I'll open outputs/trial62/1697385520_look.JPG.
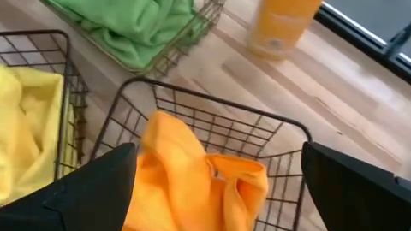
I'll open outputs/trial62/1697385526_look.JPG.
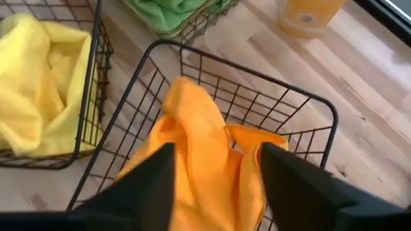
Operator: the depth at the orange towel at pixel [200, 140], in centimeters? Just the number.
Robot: 32.7
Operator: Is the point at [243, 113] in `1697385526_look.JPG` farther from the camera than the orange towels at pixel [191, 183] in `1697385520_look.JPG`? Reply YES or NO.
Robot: YES
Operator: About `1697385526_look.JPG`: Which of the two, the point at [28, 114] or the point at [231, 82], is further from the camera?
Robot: point at [231, 82]
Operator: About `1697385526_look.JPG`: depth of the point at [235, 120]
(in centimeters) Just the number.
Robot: 42.5
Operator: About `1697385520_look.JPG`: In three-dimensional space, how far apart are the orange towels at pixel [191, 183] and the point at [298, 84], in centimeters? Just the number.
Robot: 25.2
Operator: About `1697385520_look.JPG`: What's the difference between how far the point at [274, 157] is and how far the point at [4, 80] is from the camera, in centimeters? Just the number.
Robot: 9.2
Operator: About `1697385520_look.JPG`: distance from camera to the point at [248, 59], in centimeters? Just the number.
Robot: 47.0
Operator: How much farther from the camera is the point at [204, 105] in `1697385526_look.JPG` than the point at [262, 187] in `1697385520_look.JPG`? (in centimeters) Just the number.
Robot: 7.2
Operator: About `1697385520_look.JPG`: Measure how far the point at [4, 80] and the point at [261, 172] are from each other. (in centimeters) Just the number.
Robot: 32.8
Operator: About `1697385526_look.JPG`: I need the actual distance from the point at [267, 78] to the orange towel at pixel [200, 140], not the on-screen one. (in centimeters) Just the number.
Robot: 10.4
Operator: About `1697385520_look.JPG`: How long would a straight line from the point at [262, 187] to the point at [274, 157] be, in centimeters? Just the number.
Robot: 15.1
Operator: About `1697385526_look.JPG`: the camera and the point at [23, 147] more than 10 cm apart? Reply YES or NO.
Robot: YES
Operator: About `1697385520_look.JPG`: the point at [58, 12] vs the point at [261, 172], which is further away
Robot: point at [58, 12]
